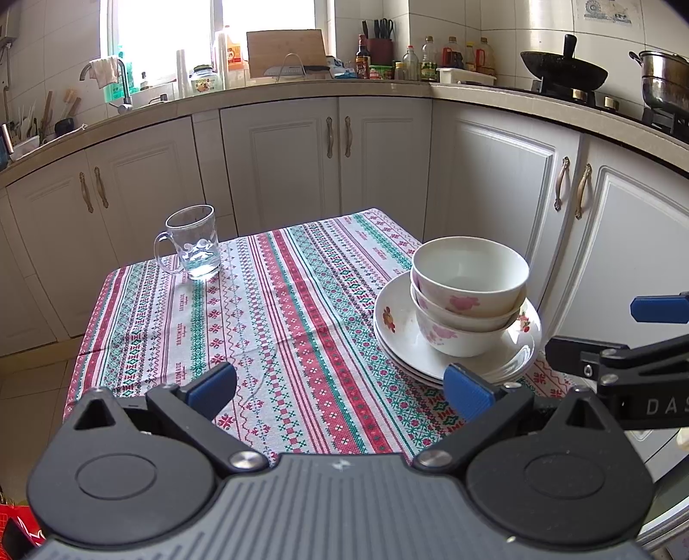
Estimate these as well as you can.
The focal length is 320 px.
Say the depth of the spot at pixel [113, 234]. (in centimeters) Approximately 86.8 centimeters.
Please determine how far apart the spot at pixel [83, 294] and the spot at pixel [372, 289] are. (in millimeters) Approximately 1112 millimeters.
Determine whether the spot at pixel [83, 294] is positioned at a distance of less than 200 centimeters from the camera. Yes.
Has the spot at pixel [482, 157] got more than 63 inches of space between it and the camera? No.
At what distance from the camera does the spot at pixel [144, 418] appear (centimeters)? Approximately 8.1 centimeters.
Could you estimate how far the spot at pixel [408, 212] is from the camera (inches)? Approximately 49.2 inches.
